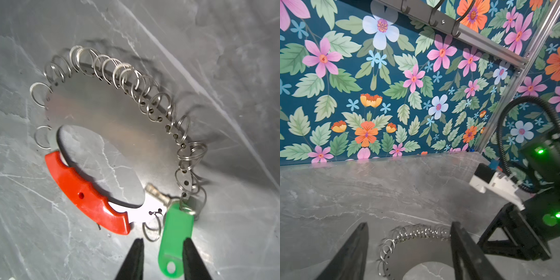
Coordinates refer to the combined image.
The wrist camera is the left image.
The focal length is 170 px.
Query: Say whether the green-headed key at pixel (176, 234) is less than 2.6 centimetres from the pincer tips.
Result: Nope.
